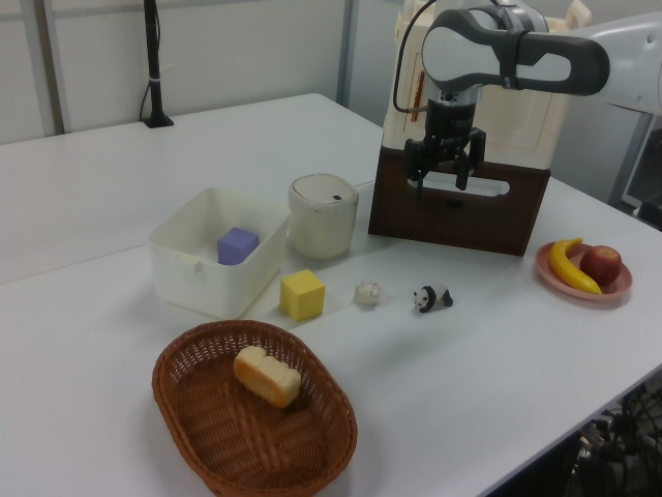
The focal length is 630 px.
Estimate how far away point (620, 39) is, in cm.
65.8
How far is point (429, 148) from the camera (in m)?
0.999
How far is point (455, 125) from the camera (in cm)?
96.6
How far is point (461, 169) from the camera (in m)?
1.071
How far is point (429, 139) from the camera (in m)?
0.995
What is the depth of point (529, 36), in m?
0.714
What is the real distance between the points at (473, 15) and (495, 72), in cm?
9.5
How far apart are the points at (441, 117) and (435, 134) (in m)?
0.029
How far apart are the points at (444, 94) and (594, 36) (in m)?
0.291
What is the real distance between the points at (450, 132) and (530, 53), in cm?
26.7
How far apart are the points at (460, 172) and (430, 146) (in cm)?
10.6
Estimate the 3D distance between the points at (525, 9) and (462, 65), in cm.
14.0
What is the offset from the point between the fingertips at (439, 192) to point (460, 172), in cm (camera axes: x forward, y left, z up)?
0.5, -3.8, 3.4
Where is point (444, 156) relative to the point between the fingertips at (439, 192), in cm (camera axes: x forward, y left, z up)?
-5.1, 0.0, 5.2
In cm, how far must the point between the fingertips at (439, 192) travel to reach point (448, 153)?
7.7
